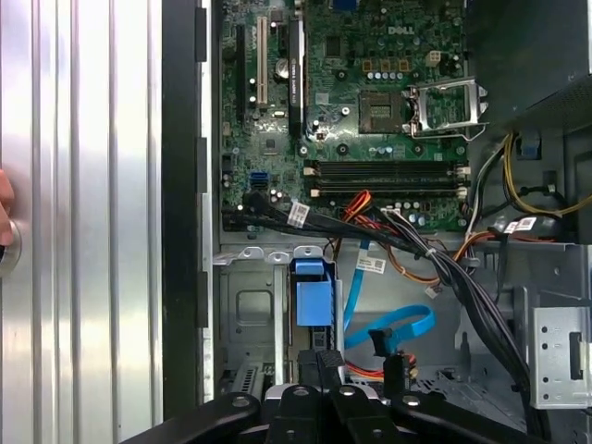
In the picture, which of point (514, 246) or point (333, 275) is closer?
point (333, 275)

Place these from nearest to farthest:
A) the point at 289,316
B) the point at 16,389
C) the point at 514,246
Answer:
1. the point at 289,316
2. the point at 514,246
3. the point at 16,389

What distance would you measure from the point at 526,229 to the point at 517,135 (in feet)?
0.415

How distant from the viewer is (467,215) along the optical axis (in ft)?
1.180

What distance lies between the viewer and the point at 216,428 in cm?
9.8

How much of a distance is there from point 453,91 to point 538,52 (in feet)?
0.321

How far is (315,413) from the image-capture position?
3.99 inches

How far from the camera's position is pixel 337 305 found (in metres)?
0.229

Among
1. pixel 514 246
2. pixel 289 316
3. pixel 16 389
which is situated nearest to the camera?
pixel 289 316

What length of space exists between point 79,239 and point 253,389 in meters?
0.236

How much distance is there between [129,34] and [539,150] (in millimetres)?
445

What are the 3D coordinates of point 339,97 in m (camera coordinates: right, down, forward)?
(0.045, -0.128, 0.365)

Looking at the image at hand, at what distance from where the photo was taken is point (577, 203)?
35.9 centimetres

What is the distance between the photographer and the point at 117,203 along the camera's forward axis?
378mm

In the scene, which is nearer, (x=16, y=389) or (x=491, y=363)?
(x=491, y=363)

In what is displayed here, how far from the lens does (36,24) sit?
37.9cm

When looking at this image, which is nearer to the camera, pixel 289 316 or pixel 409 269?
pixel 289 316

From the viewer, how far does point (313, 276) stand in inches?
8.82

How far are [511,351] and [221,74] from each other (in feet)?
1.130

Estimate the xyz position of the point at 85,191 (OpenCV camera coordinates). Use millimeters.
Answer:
(-215, -35, 377)

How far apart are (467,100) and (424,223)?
127 mm

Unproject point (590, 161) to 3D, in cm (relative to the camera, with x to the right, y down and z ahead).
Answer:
(28.3, -6.2, 34.6)

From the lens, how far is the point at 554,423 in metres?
0.238
